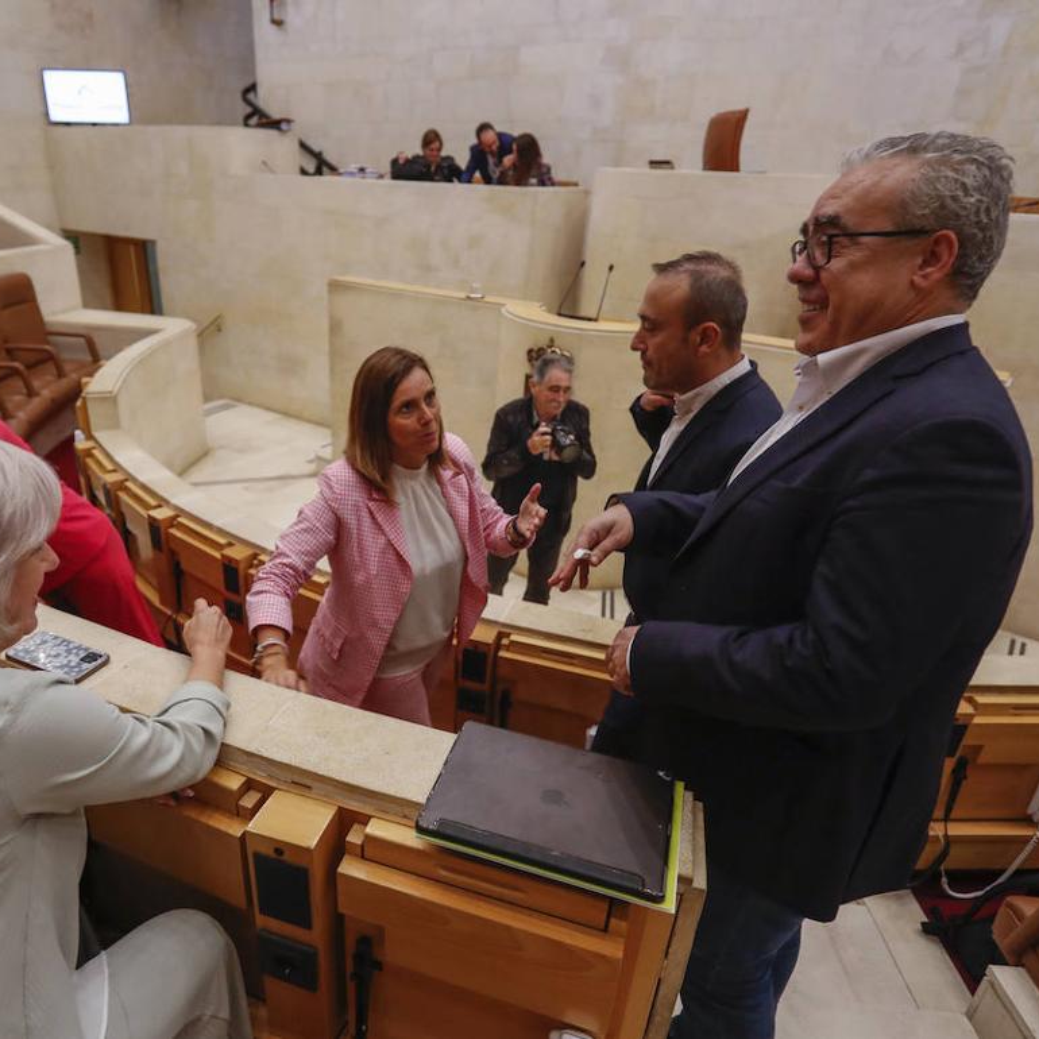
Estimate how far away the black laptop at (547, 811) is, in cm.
100.2
